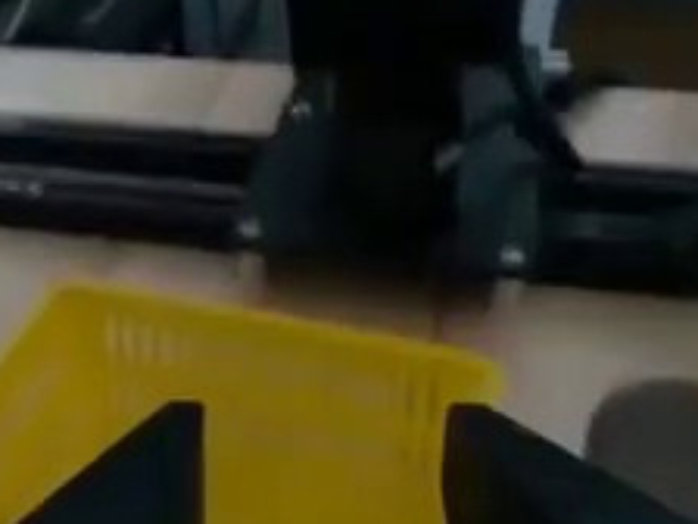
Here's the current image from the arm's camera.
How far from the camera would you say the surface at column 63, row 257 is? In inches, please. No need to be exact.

19

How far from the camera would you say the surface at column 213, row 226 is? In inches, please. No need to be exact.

19

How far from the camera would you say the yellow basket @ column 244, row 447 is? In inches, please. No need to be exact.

14

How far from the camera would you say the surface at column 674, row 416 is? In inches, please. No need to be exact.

16

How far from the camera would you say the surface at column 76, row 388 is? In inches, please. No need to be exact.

14

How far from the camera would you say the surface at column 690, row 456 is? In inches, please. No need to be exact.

15

